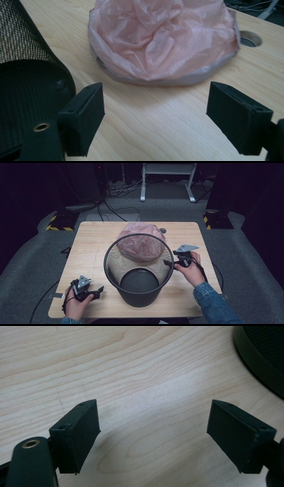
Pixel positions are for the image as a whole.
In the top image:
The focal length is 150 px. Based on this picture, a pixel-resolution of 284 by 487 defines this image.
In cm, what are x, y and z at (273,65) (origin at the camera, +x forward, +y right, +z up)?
(24.2, 21.9, 2.5)

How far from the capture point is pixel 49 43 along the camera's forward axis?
0.270 meters

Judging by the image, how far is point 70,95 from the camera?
0.197 meters

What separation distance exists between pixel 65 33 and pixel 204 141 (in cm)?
30.3

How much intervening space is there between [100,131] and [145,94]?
77 millimetres

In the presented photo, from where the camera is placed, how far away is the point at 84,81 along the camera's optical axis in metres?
0.223

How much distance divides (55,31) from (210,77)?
304 mm

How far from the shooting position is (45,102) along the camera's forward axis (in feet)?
0.631

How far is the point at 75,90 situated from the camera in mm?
205

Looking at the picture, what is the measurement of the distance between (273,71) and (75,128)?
11.73 inches

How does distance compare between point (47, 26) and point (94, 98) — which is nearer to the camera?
point (94, 98)

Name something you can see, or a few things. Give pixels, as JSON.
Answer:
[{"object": "mesh wall", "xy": [30, 77]}, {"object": "pink bag", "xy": [164, 40]}]

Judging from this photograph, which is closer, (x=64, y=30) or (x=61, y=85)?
(x=61, y=85)

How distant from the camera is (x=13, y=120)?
17.9cm

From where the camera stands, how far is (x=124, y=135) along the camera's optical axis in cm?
17.6

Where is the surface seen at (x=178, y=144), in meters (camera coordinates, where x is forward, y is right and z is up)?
(0.170, 0.042, -0.075)

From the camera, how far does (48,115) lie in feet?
0.598

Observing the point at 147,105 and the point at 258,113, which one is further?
the point at 147,105
